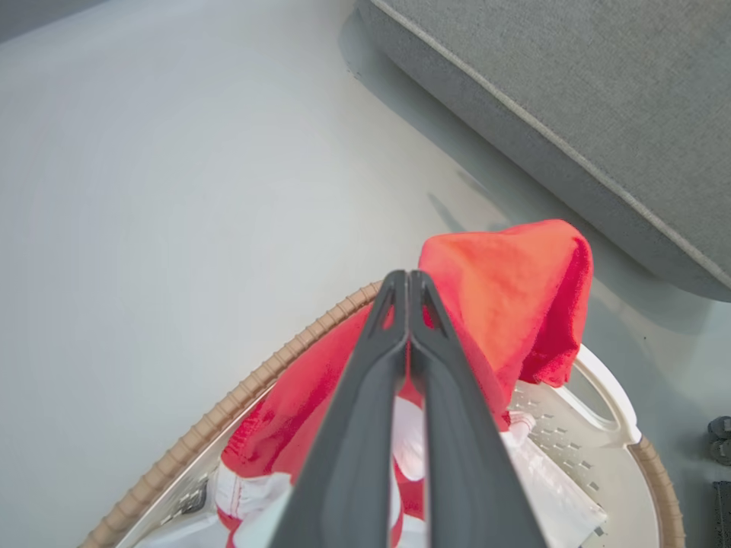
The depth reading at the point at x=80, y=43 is 42.4 centimeters.
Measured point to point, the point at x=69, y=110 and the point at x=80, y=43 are 10.2 centimeters apart.
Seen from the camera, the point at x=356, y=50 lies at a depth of 48.3 centimeters.
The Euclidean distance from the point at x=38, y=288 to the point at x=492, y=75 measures 43.8 centimeters.
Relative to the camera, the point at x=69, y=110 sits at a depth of 39.1 centimeters.
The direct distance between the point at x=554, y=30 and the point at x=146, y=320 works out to 40.6 centimeters.
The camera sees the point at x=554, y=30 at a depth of 25.9 centimeters.
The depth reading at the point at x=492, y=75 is 32.2 centimeters.
